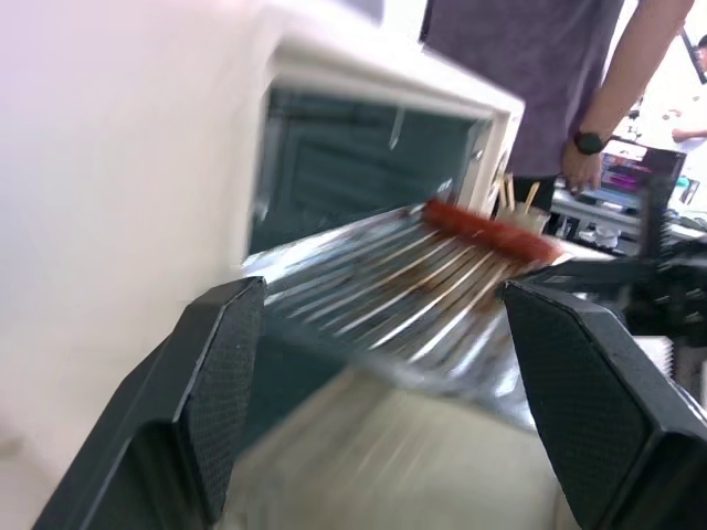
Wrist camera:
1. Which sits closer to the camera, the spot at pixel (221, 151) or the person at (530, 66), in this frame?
the spot at pixel (221, 151)
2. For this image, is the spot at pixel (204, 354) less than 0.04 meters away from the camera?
no
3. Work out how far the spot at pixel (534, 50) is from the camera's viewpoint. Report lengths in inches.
approx. 34.3 inches
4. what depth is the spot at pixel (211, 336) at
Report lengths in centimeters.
approx. 7.2 centimeters
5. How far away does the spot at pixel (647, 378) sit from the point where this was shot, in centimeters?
approx. 6.4 centimeters
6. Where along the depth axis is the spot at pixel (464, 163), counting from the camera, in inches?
approx. 16.0 inches
